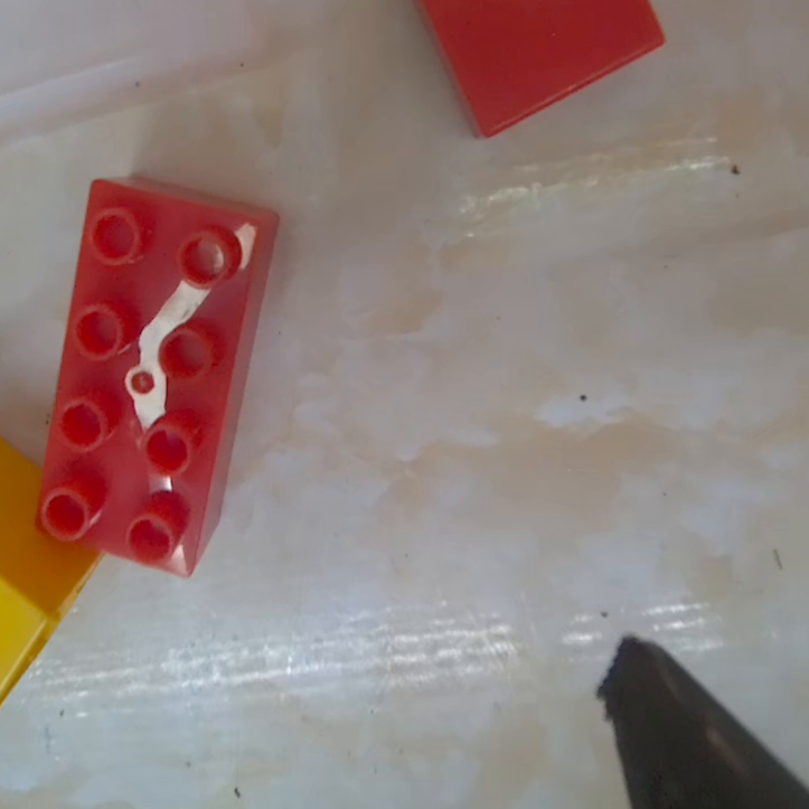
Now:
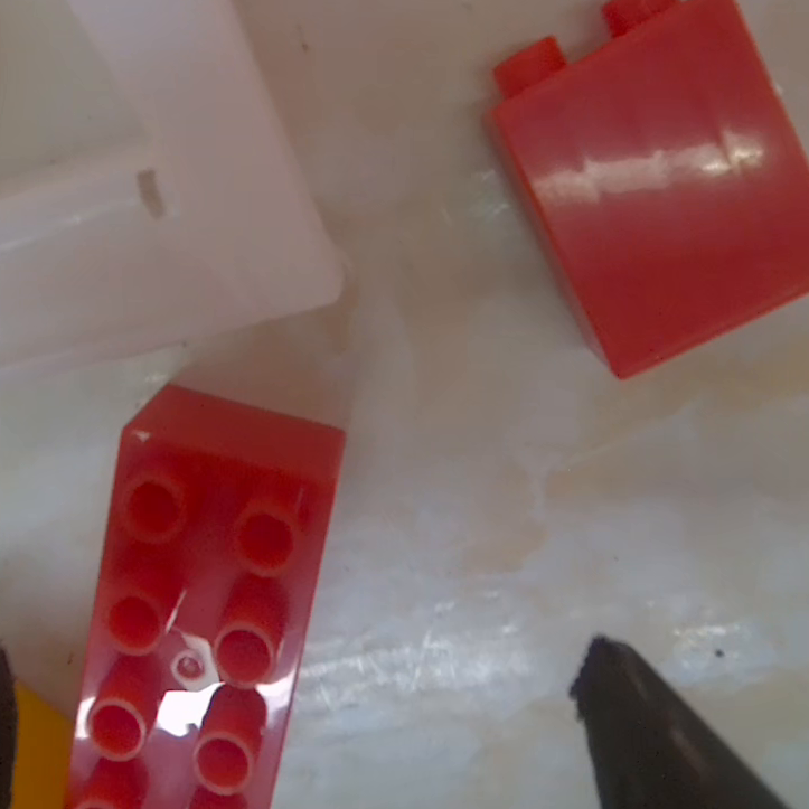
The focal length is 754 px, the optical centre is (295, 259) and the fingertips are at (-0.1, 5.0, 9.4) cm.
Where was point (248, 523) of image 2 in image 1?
[193, 246]
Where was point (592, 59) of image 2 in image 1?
out of view
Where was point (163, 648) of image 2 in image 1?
[121, 362]
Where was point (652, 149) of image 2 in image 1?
out of view
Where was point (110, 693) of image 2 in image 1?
[77, 395]
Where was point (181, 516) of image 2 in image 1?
[137, 245]
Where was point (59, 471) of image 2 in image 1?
[38, 255]
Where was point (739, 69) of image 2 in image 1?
out of view
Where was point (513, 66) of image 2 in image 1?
out of view
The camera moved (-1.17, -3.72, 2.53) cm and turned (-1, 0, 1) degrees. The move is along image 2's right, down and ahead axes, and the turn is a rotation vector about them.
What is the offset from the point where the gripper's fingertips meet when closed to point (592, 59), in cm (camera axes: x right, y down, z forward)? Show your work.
Same point in image 1: out of view, so can't triangulate
Depth by eye ≈ 9.7 cm
Right of the camera ≈ 3.8 cm
Down from the camera ≈ -2.4 cm
Offset = (right, down, depth) - fingertips = (3.8, -2.4, 9.7) - (-0.1, 5.0, 9.4) = (3.9, -7.4, 0.3) cm
Between the fingers? no
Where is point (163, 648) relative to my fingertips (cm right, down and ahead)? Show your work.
Same point in image 1: (121, 362)
Lens distortion: small
Corrected for the turn = (121, 362) rotated by (1, 0, -1) degrees = (123, 352)
Parallax in y = 352 - 648 = -296 px
Pixels from centre = 352 - 259 = 93 px
Depth = (focal length · move down - pixels from centre · move ahead) / parallax = (754 · (-3.72) - 93 · 2.53) / (-296) = (-2804.88 - 235.29) / (-296) = -3040.17 / (-296) = 10.3 cm
Right of the camera ≈ -1.8 cm
Down from the camera ≈ 5.0 cm
Offset = (right, down, depth) - fingertips = (-1.8, 5.0, 10.3) - (-0.1, 5.0, 9.4) = (-1.7, 0.0, 0.9) cm
Between the fingers? maybe
